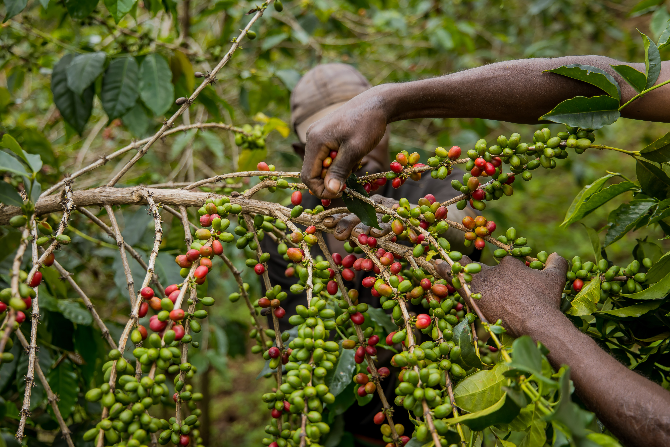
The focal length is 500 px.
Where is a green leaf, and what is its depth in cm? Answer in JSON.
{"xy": [585, 112], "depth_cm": 59.0}
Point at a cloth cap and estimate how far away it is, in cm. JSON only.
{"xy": [323, 94], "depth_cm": 114.1}
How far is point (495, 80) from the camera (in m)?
0.63
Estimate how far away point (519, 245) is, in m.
0.61
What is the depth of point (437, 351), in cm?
53.4
